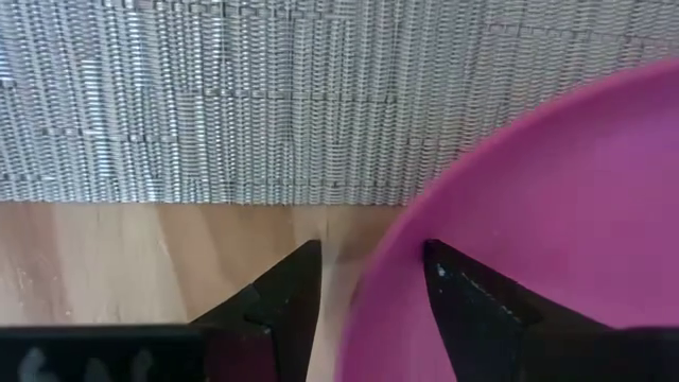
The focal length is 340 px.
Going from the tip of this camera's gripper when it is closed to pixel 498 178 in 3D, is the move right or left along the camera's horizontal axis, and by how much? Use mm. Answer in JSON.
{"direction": "right", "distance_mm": 35}

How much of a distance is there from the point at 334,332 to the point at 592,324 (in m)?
0.077

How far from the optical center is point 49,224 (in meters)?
0.095

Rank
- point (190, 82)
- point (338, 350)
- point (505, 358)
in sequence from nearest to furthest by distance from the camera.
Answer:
point (505, 358)
point (190, 82)
point (338, 350)

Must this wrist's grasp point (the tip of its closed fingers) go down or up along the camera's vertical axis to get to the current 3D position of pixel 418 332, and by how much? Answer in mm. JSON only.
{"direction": "down", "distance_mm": 28}

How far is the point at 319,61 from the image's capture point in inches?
3.43

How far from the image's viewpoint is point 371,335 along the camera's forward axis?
0.371 feet

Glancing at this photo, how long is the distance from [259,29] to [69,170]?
62 millimetres

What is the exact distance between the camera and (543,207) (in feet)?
0.339

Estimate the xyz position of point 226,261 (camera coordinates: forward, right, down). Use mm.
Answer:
(103, -35, 20)

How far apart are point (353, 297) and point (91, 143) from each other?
86mm

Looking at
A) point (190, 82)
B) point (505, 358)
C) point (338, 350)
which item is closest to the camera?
point (505, 358)

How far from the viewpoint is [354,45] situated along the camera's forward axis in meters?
0.087

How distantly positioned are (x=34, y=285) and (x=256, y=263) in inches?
2.56

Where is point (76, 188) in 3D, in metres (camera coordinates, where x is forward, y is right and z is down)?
(0.092, -0.072, -0.002)

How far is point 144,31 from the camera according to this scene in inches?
3.18

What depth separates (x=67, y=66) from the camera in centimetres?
8.2

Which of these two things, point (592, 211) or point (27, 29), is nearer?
point (27, 29)

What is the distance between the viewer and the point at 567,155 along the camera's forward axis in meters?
0.099

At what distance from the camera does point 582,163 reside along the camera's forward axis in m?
0.100

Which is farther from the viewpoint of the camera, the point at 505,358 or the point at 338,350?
the point at 338,350

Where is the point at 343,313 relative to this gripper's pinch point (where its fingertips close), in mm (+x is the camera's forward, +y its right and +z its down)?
(4, -10, 20)

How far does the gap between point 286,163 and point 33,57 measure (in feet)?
0.211

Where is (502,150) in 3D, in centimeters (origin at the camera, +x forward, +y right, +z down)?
(9.7, 4.5, -1.3)

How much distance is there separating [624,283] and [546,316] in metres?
0.079

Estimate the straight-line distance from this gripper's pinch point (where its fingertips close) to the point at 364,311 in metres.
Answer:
0.019
